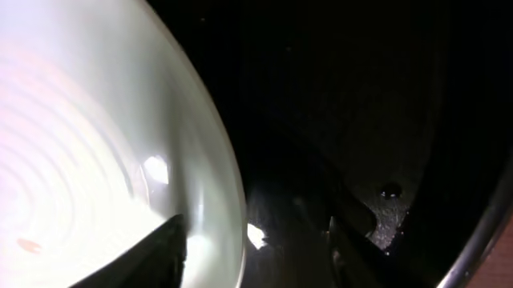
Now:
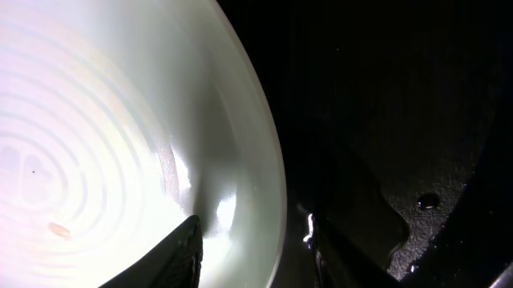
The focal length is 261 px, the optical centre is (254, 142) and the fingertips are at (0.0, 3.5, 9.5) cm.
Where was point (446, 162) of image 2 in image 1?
[402, 152]
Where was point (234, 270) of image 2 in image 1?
[209, 270]
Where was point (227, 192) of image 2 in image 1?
[199, 193]
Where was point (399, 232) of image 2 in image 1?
[368, 221]
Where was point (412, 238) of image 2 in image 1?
[380, 227]
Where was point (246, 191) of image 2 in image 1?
[213, 194]
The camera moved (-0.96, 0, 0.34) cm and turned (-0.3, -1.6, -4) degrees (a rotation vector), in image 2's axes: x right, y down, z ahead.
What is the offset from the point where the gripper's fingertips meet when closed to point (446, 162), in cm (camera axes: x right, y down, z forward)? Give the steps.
In image 1: (402, 152)
Lens distortion: small
With the camera's turn undone = (402, 152) rotated by (0.3, 1.6, 4) degrees = (411, 162)
Parallax in x = 411 - 446 = -35 px
Pixels from centre = 411 - 254 = 157 px
Depth = (focal length * move right - pixels from centre * move ahead) / parallax = (261 * (-0.96) - 157 * 0.34) / (-35) = (-250.56 - 53.38) / (-35) = -303.94 / (-35) = 8.7 cm
Right of the camera = (x - centre x) * depth / focal length = (446 - 254) * 8.7 / 261 = 6.4 cm
Down from the camera = (y - centre y) * depth / focal length = (162 - 142) * 8.7 / 261 = 0.7 cm
Offset = (right, down, depth) - fingertips = (6.4, 0.7, 8.7) - (0.0, 3.5, 9.5) = (6.4, -2.8, -0.8) cm
Would closing now pinch that exact spot? no
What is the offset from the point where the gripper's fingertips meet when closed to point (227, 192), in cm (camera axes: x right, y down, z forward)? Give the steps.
In image 1: (199, 193)
Lens distortion: small
With the camera's turn undone = (199, 193) rotated by (0.3, 1.6, 4) degrees = (203, 188)
Parallax in x = 203 - 227 = -24 px
Pixels from centre = 203 - 254 = -51 px
Depth = (focal length * move right - pixels from centre * move ahead) / parallax = (261 * (-0.96) - (-51) * 0.34) / (-24) = (-250.56 - (-17.34)) / (-24) = -233.22 / (-24) = 9.7 cm
Right of the camera = (x - centre x) * depth / focal length = (227 - 254) * 9.7 / 261 = -1.0 cm
Down from the camera = (y - centre y) * depth / focal length = (192 - 142) * 9.7 / 261 = 1.9 cm
Offset = (right, down, depth) - fingertips = (-1.0, 1.9, 9.7) - (0.0, 3.5, 9.5) = (-1.0, -1.6, 0.2) cm
Would closing now pinch that exact spot? maybe
